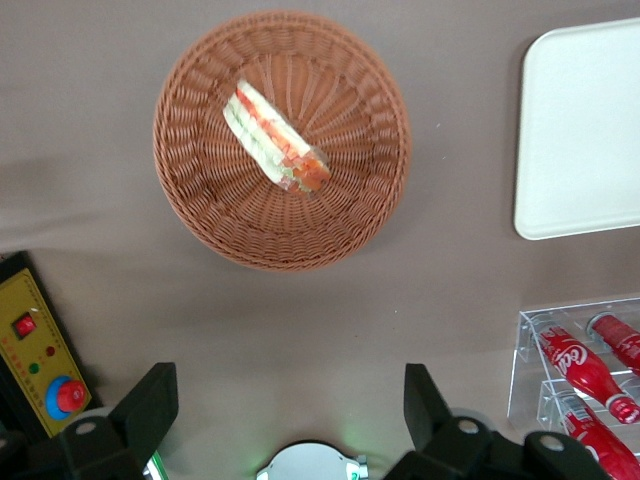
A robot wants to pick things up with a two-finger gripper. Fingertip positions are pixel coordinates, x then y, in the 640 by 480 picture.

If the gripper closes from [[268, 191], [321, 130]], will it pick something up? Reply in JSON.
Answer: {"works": true}

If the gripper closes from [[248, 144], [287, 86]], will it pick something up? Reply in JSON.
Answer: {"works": false, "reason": "finger_hits_object"}

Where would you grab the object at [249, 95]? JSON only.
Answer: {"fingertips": [[252, 171], [294, 115]]}

